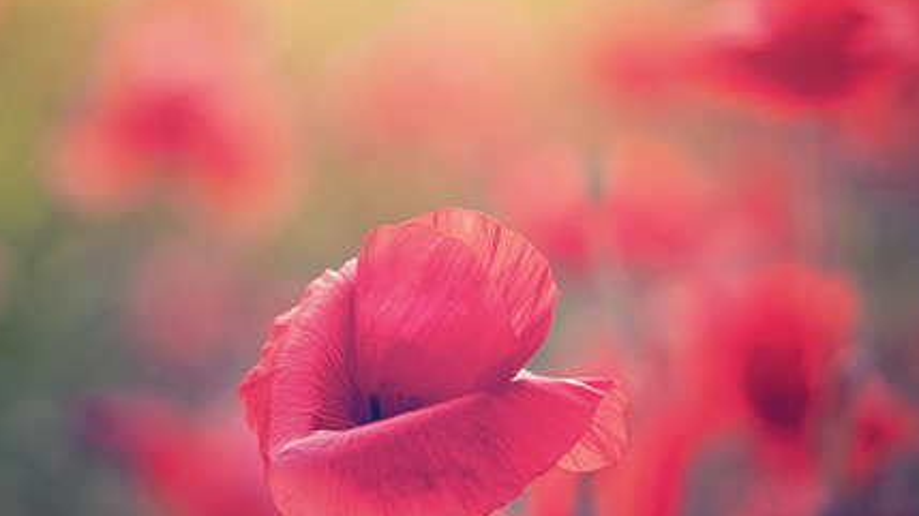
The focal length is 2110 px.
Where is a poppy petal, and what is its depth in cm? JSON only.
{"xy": [433, 461], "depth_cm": 27.6}
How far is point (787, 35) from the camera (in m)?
0.434
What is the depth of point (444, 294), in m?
0.293
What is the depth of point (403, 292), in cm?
29.5
